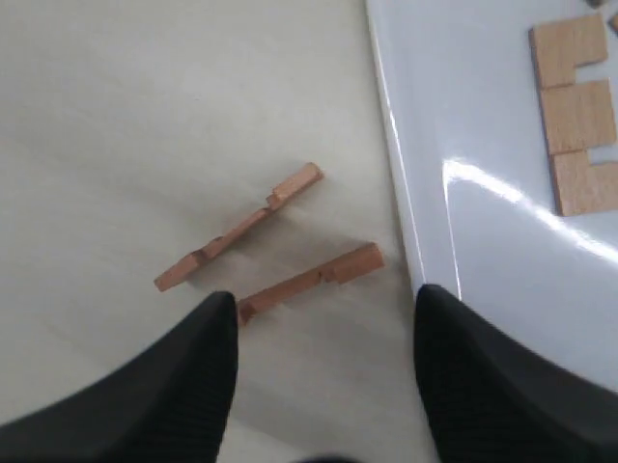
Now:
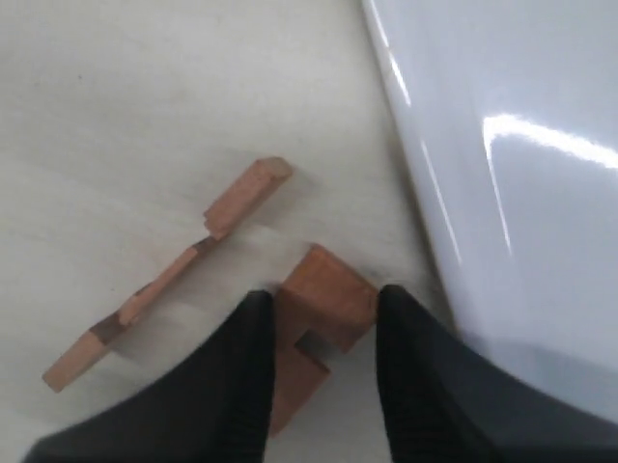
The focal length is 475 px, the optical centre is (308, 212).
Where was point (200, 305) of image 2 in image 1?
[250, 255]
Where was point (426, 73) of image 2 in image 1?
[410, 125]
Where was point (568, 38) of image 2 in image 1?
[496, 115]
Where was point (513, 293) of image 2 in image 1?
[450, 267]
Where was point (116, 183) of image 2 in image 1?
[208, 170]
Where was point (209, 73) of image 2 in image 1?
[277, 109]
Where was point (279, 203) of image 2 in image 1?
[311, 194]
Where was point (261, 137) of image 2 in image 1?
[305, 151]
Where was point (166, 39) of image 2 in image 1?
[254, 84]
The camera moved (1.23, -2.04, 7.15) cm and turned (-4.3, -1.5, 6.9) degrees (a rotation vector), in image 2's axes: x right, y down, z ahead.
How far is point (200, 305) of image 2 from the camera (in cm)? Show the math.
Match in image 1: (250, 255)
Lens distortion: small
Corrected for the turn = (250, 255) rotated by (4.3, 1.5, -6.9) degrees = (266, 225)
Disparity in y = 225 - 305 = -80 px
Pixels from centre = 225 - 212 = 13 px
Depth = (focal length * move down - pixels from centre * move ahead) / disparity = (475 * (-2.04) - 13 * 7.15) / (-80) = (-969 - 92.95) / (-80) = -1061.95 / (-80) = 13.3 cm
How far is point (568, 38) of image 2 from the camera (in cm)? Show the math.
Match in image 1: (496, 115)
Lens distortion: small
Corrected for the turn = (496, 115) rotated by (4.3, 1.5, -6.9) degrees = (499, 53)
Disparity in x = 499 - 568 = -69 px
Pixels from centre = 499 - 308 = 191 px
Depth = (focal length * move right - pixels from centre * move ahead) / disparity = (475 * 1.23 - 191 * 7.15) / (-69) = (584.25 - 1365.65) / (-69) = -781.4 / (-69) = 11.3 cm
